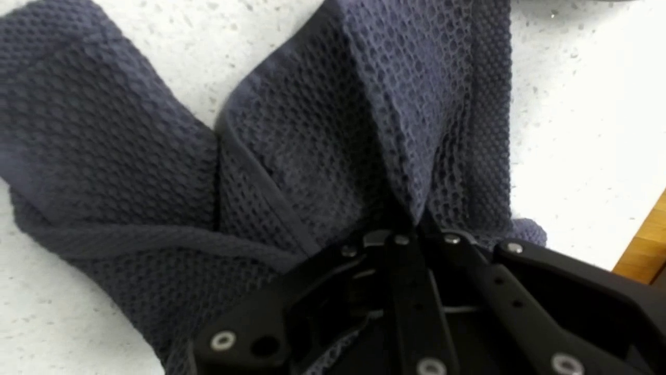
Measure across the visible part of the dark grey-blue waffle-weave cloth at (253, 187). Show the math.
Actual size ≈ 20.9 cm
Endpoints: (11, 187), (509, 187)
Size in the image = 509 − 11 = 498 px
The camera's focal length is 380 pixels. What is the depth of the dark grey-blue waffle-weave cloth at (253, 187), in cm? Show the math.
Distance from the camera = focal length × actual size / size in the image = 380 × 20.9 / 498 = 15.9 cm
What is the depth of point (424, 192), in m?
0.146
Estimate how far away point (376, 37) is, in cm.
13.4
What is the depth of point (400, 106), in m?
0.137
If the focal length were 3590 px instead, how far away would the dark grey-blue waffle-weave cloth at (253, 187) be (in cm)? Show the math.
Distance from the camera = focal length × actual size / size in the image = 3590 × 20.9 / 498 = 150.7 cm
